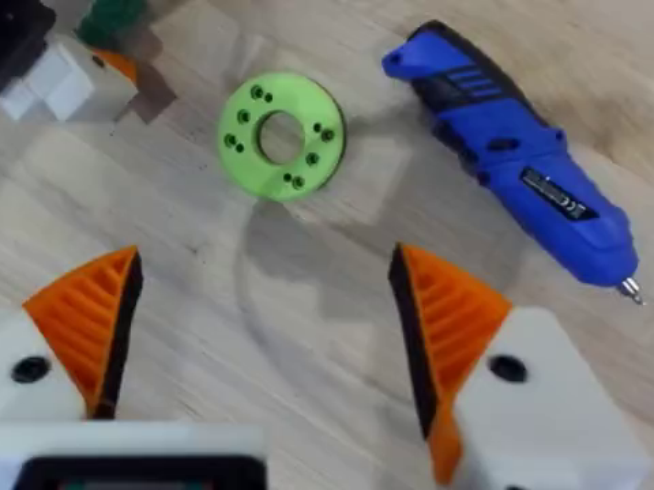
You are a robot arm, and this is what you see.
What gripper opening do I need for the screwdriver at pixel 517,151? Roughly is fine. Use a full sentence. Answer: A gripper closing on the screwdriver at pixel 517,151 needs an opening of about 6 centimetres.
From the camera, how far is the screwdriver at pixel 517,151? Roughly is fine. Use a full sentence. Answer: The depth of the screwdriver at pixel 517,151 is 30 centimetres.
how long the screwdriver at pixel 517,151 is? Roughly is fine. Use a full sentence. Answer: Physically, the screwdriver at pixel 517,151 is about 20 centimetres in length.
